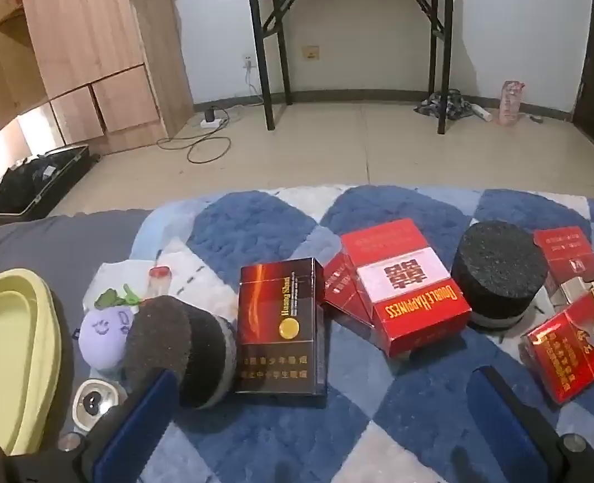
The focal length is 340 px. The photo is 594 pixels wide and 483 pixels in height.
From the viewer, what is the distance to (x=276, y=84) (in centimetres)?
205.8

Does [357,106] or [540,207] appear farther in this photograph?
[357,106]

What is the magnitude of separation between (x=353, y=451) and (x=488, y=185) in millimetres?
1422

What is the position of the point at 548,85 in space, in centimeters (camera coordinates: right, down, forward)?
(170.5, -115.6, 170.2)

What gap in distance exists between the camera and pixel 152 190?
1.475m

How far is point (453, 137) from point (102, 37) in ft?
6.553

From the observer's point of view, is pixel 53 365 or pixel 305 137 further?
pixel 305 137

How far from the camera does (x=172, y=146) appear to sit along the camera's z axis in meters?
1.811

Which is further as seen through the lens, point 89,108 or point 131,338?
point 89,108

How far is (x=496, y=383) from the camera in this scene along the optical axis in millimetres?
75

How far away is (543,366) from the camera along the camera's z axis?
17.8 cm

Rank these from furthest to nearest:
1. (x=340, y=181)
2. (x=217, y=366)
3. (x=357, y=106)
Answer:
1. (x=357, y=106)
2. (x=340, y=181)
3. (x=217, y=366)

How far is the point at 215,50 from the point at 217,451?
2259 mm

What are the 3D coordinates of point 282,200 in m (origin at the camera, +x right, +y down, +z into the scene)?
(-0.016, -0.044, 0.364)

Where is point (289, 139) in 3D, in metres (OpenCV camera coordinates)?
(-0.043, -0.524, 1.695)

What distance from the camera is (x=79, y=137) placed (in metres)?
1.791

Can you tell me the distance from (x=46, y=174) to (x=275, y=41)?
1.548 metres

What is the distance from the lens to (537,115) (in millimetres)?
1843

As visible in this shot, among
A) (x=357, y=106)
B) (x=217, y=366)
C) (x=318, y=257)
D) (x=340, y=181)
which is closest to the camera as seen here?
(x=217, y=366)

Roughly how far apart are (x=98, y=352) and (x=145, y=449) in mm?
202

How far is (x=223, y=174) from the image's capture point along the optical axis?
1503mm

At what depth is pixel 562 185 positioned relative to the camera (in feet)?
4.171

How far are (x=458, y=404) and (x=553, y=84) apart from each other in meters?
2.555
